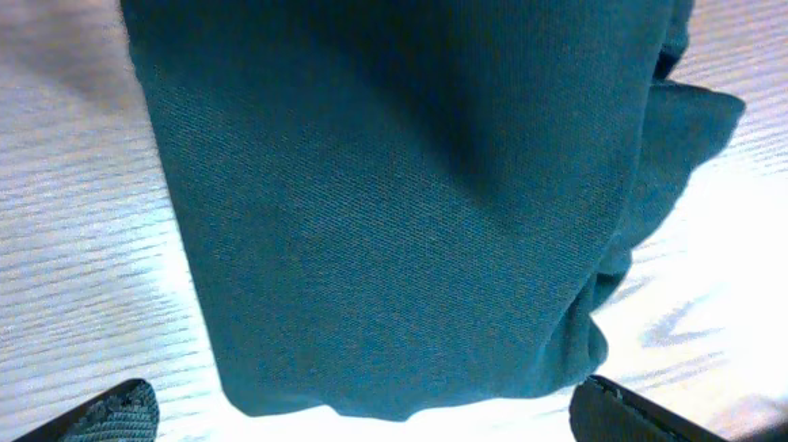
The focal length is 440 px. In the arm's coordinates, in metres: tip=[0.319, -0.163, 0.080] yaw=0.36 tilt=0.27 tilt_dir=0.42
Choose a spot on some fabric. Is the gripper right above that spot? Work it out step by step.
Fabric: at (433, 153)
Going straight down, the gripper lands at: (308, 252)
Offset right in the picture ≈ 0.044 m
Offset up in the picture ≈ 0.035 m
Picture right, in the arm's axes = (cos(yaw), sin(yaw)) = (cos(0.36), sin(0.36)) = (0.936, 0.352)
Picture up, in the arm's axes = (-sin(yaw), cos(yaw)) = (-0.352, 0.936)
Move = offset right × picture right + offset up × picture up = 0.044 × (0.936, 0.352) + 0.035 × (-0.352, 0.936) = (0.029, 0.048) m
Goal = tip + move = (0.319, -0.163) + (0.029, 0.048) = (0.348, -0.115) m
Distance to move = √(0.029² + 0.048²) = 0.056 m
Lined up (within 0.02 m)? 0.056 ≥ 0.02, so no
